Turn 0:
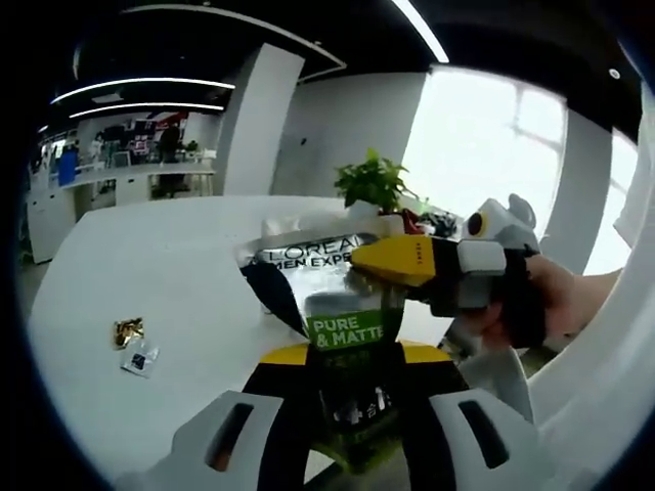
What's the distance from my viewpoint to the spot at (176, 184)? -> Estimated at 231.1 centimetres.
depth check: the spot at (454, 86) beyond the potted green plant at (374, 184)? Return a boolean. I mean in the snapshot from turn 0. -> True
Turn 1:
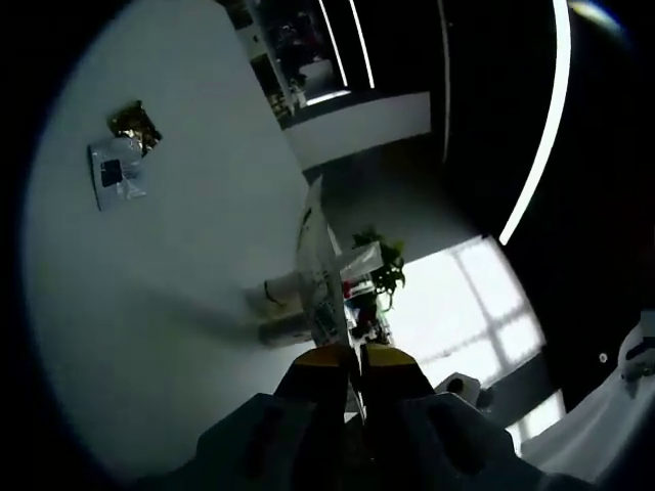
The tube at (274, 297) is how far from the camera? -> Depth: 26.6 centimetres.
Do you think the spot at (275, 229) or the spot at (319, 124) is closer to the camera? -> The spot at (275, 229) is nearer.
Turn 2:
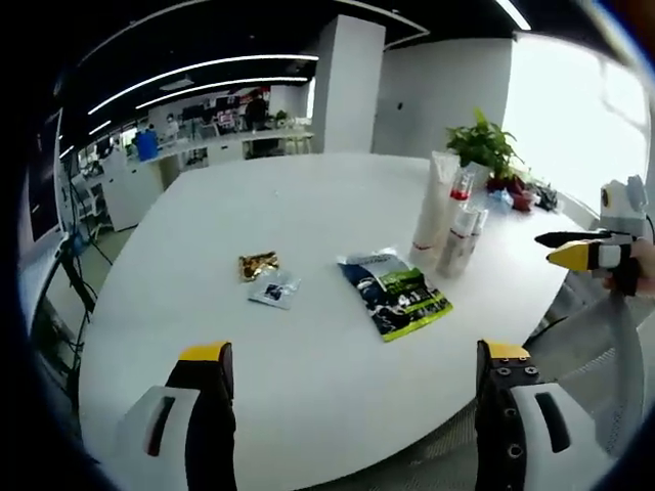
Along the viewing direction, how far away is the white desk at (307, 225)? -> Roughly 43.1 centimetres from the viewpoint.
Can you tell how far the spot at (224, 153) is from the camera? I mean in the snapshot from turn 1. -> The depth is 30.6 centimetres.
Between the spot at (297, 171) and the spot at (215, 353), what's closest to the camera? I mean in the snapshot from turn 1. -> That would be the spot at (215, 353).
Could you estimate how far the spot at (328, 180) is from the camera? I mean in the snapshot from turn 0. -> I'd say 284.9 centimetres.
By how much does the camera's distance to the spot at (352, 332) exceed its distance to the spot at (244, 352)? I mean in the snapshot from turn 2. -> 4.0 centimetres.
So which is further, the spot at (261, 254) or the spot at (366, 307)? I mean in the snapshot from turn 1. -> It would be the spot at (366, 307).
